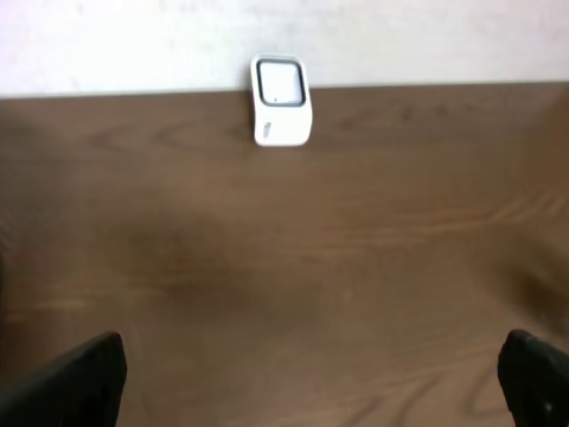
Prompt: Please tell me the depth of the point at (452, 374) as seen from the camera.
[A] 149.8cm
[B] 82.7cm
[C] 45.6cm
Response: C

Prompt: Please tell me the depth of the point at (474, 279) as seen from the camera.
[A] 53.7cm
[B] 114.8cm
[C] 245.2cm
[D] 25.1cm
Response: A

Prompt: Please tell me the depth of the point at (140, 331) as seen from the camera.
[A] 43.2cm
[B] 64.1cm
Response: A

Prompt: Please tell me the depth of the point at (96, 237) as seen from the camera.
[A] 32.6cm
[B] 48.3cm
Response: B

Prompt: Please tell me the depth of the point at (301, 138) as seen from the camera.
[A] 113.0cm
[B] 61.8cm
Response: B

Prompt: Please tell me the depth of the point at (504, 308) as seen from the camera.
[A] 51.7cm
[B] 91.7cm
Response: A

